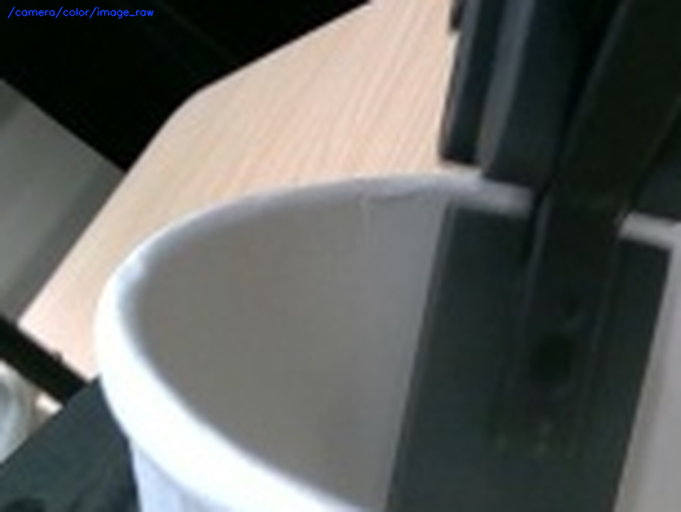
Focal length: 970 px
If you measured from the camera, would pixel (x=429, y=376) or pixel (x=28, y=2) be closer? Pixel (x=429, y=376)
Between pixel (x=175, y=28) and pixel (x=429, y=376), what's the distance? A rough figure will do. 146 centimetres
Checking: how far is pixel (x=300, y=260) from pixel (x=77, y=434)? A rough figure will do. 2 centimetres
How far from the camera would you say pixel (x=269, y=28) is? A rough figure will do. 154 centimetres
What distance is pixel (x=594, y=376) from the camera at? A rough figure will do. 8 centimetres
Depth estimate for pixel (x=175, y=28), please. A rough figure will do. 149 centimetres
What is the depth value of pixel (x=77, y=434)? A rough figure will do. 8 centimetres
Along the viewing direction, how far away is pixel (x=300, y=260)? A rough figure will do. 9 centimetres
